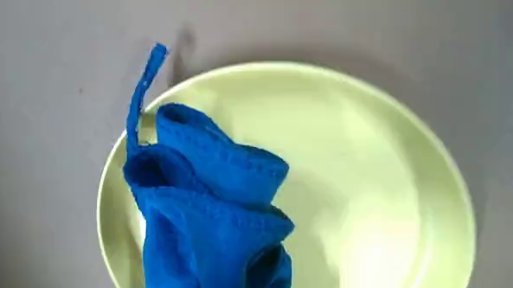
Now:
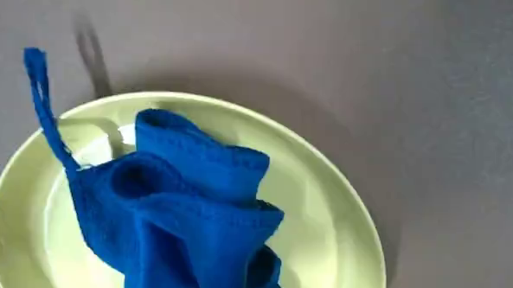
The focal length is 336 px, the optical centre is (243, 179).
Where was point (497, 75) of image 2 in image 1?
out of view
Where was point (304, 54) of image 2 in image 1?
[392, 33]
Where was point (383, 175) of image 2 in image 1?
[464, 149]
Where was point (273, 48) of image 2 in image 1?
[363, 29]
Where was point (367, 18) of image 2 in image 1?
out of view
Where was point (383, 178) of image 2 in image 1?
[464, 153]
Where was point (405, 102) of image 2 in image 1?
[491, 77]
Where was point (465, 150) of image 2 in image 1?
out of view
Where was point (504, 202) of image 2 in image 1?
out of view
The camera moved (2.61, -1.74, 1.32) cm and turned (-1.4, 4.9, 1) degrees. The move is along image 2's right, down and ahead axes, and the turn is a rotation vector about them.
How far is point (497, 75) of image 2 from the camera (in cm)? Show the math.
In image 1: out of view, so can't triangulate
Estimated depth ≈ 12.8 cm
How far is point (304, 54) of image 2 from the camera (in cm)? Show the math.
In image 1: (392, 33)
Lens distortion: small
With the camera's turn undone = (392, 33) rotated by (1.4, -4.9, -1) degrees = (358, 26)
Parallax in x = 358 - 304 = 54 px
Pixels from centre = 358 - 243 = 115 px
Depth = (focal length * move right - pixels from centre * move ahead) / parallax = (336 * 2.61 - 115 * 1.32) / 54 = (876.96 - 151.8) / 54 = 725.16 / 54 = 13.4 cm
